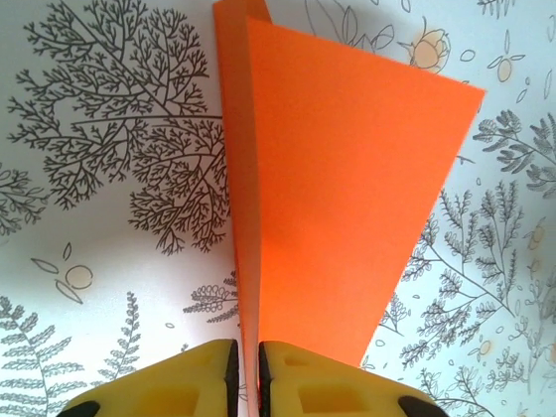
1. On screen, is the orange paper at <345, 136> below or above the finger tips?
The orange paper at <345, 136> appears above the finger tips in the image.
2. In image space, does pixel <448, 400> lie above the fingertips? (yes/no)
No.
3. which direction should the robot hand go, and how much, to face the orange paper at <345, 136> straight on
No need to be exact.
You'd go 0.03 m to the right and 0.04 m up.
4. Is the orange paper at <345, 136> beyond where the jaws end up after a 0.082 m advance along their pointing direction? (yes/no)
no
